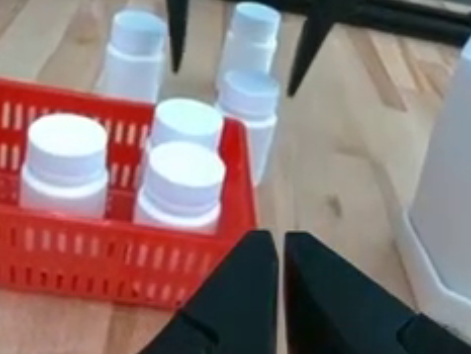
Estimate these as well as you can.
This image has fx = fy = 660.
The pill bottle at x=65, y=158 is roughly 3.7 cm across.
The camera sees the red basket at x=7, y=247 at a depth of 29.5 cm.
